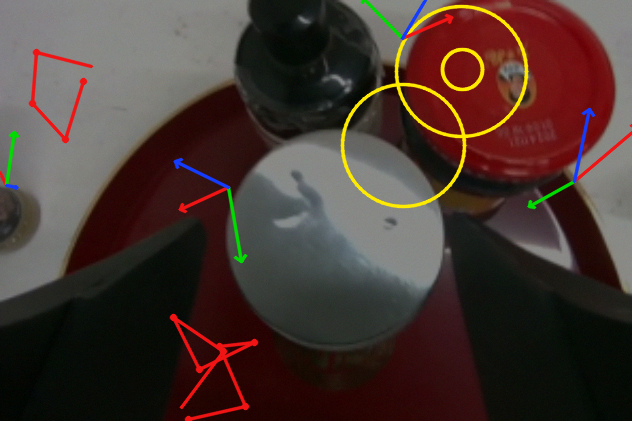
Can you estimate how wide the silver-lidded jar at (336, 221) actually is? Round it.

Best guess: 6 centimetres.

